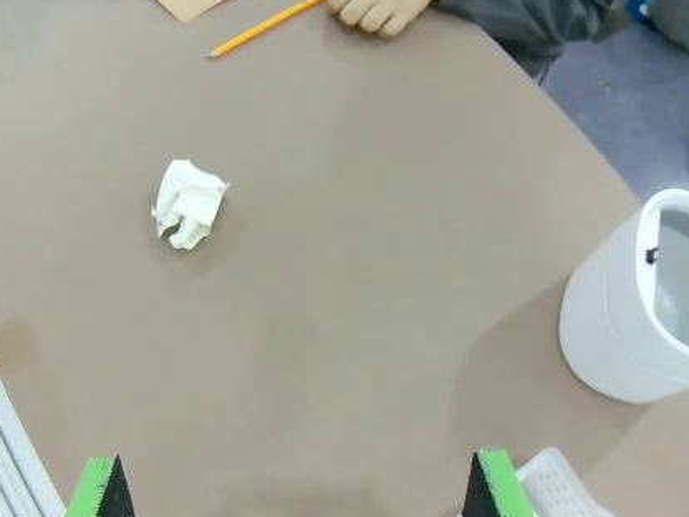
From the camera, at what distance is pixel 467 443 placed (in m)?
0.459

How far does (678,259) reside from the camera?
46.7 centimetres

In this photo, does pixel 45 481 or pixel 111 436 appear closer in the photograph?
pixel 111 436

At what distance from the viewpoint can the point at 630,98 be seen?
1.817 metres

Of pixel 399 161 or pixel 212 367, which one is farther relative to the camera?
pixel 399 161

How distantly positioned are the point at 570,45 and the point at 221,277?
1802 millimetres

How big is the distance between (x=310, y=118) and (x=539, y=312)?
276mm

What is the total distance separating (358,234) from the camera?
1.710ft

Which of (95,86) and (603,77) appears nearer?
(95,86)

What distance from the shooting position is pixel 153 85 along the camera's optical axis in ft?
1.862

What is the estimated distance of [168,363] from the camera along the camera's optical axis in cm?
46.3

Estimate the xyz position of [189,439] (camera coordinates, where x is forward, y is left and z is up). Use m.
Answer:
(0.441, 0.119, -0.140)

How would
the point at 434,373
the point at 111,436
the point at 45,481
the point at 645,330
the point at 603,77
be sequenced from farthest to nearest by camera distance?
the point at 603,77
the point at 45,481
the point at 434,373
the point at 111,436
the point at 645,330

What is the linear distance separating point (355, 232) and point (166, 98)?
23.2 centimetres

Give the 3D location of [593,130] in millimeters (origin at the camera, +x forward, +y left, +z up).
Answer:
(1740, -776, 406)

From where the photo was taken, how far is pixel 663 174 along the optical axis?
1709 millimetres

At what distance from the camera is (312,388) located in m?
0.465

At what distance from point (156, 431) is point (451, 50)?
479mm

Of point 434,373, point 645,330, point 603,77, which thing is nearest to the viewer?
point 645,330

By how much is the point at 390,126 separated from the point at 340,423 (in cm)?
28.2

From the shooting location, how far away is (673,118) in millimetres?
1808

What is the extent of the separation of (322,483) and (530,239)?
0.284 metres

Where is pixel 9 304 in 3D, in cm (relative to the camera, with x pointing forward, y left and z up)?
(46.9, 29.2, -3.6)
